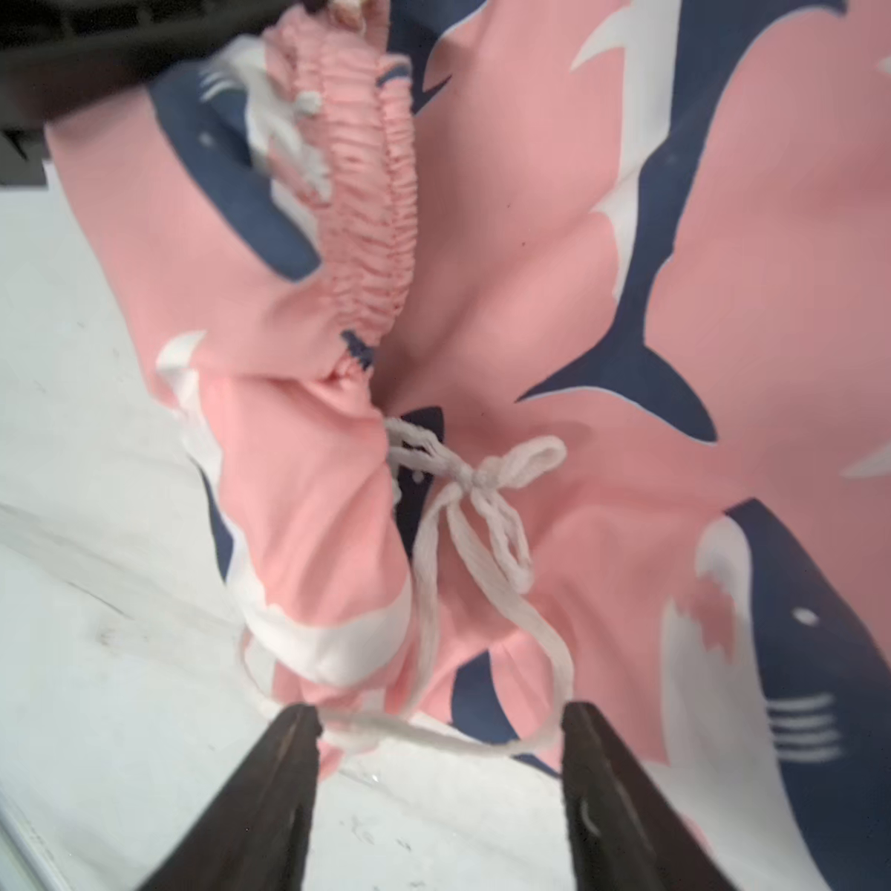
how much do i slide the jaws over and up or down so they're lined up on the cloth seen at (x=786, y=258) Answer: Right 8.4 centimetres; up 7.1 centimetres
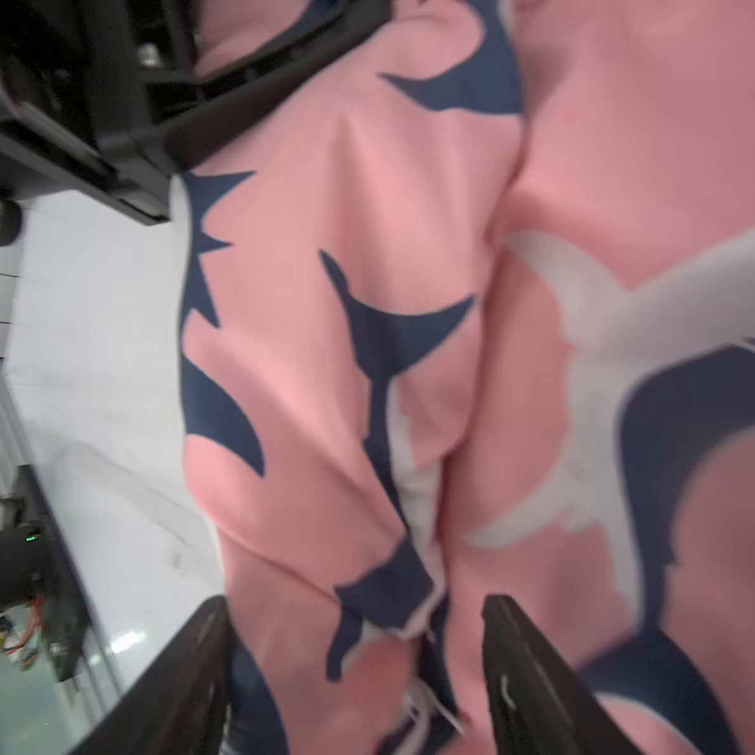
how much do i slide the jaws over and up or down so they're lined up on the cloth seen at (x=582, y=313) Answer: Right 5.9 centimetres; up 5.1 centimetres
